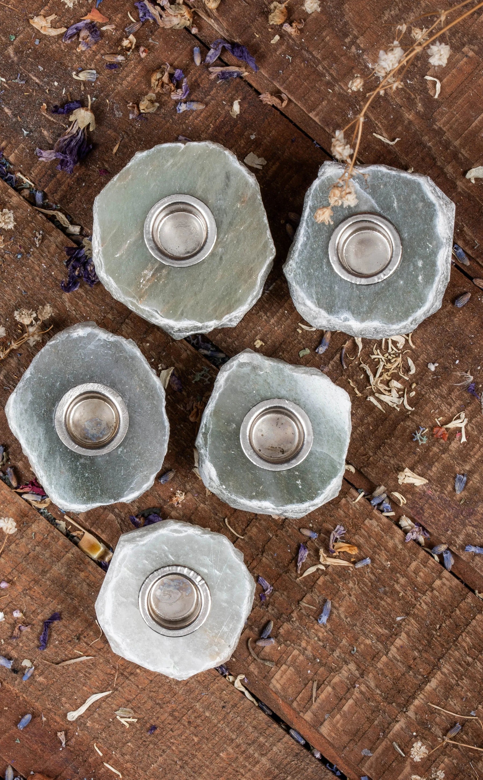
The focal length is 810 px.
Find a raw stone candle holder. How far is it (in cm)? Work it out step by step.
Pixel: (182, 238)
Endpoints: (159, 146), (207, 330)
Apparent size = sqrt((207 - 159)^2 + (330 - 146)^2) = 190 px
True size ≈ 7.8 cm
Depth = focal length * true size / apparent size = 810 * 7.8 / 190 = 33.3 cm
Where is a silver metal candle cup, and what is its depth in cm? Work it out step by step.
Pixel: (276, 434)
Endpoints: (240, 440), (311, 430)
Apparent size = sqrt((311 - 240)^2 + (440 - 430)^2) = 72 px
True size ≈ 3.0 cm
Depth = focal length * true size / apparent size = 810 * 3.0 / 72 = 33.8 cm
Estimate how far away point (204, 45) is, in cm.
35.2
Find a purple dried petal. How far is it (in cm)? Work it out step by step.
Pixel: (232, 50)
Endpoints: (210, 49), (253, 58)
Apparent size = sqrt((253 - 210)^2 + (58 - 49)^2) = 44 px
True size ≈ 1.9 cm
Depth = focal length * true size / apparent size = 810 * 1.9 / 44 = 35.0 cm
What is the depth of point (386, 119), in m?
0.355
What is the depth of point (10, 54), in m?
0.350
